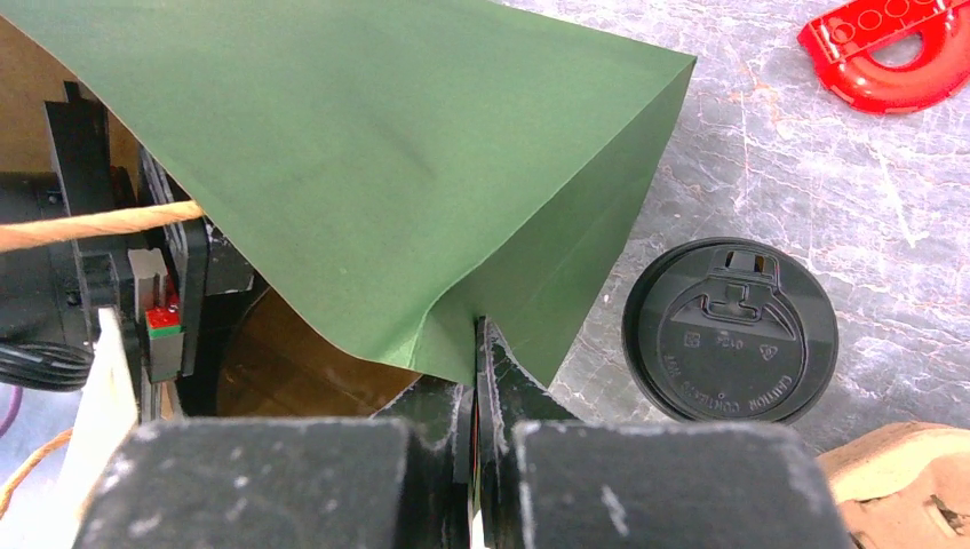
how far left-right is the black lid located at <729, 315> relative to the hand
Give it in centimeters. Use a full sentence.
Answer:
The left/right gap between the gripper fingers and the black lid located at <729, 315> measures 10.9 centimeters to the right.
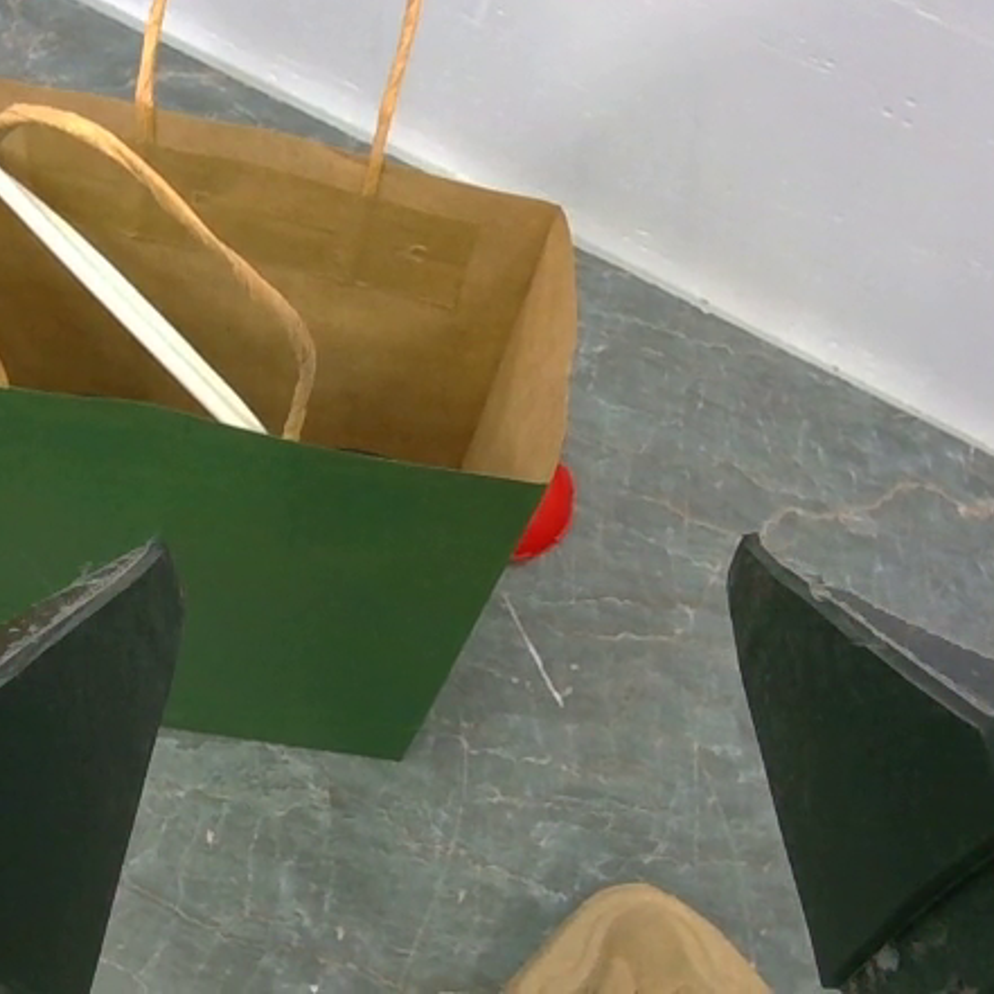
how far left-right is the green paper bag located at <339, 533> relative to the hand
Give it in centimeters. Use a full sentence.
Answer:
The left/right gap between the gripper fingers and the green paper bag located at <339, 533> measures 3.6 centimeters to the left.
